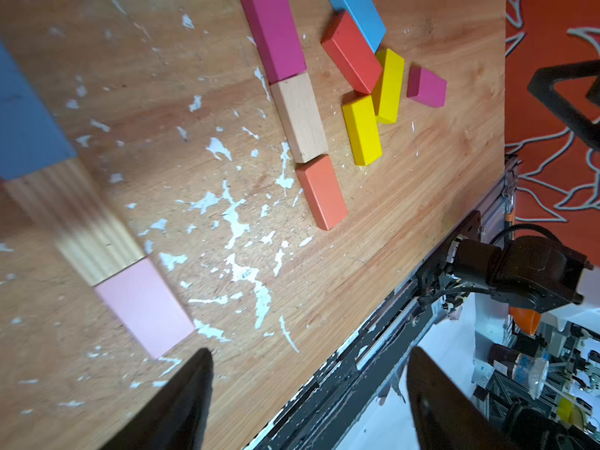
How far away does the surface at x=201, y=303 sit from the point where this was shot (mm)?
194 millimetres
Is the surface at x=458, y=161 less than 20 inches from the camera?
yes
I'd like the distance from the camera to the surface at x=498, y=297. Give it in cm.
35.7 centimetres
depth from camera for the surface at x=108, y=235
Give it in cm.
14.3 centimetres
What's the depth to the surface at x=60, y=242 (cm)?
13.3 centimetres
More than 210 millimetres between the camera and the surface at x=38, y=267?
no
